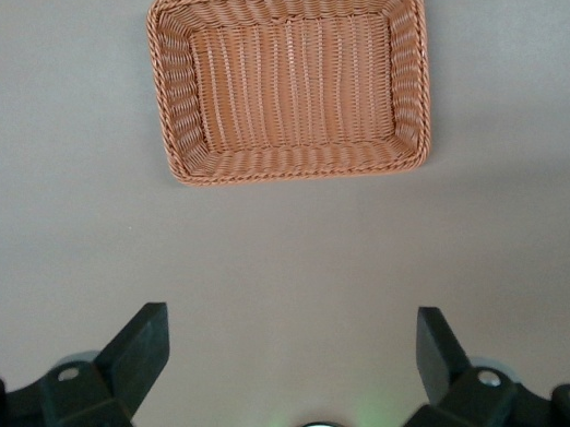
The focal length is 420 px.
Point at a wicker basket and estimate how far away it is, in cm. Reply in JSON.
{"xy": [286, 80], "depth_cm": 58.7}
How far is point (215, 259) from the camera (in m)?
0.648
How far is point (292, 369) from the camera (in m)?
0.682
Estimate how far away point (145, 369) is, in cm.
13.3
